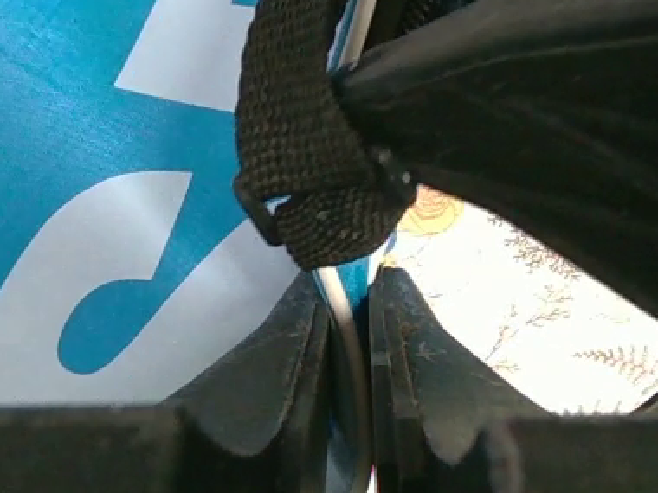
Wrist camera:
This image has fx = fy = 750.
Query: Seen from the camera, which is farther off, pixel (516, 307) or the black webbing strap at (303, 96)?
Result: pixel (516, 307)
Query: Distance of pixel (568, 130) from the lens in centimetres? Digits only.
Result: 7.5
Query: Nearer to camera: pixel (520, 308), or pixel (629, 4)?
Result: pixel (629, 4)
Query: Depth of pixel (61, 460) from the viewer in centimetres? Digits only.
Result: 3.4
Query: Report the depth value at pixel (302, 353). [centimetres] Digits only.
Result: 9.8
Query: What's the spatial distance between the black webbing strap at (303, 96) and pixel (629, 4) in centimetres? Digits only.
Result: 4.9
Query: what is distance of pixel (156, 68) to the camera
[centimetres] Digits only.
Result: 18.4
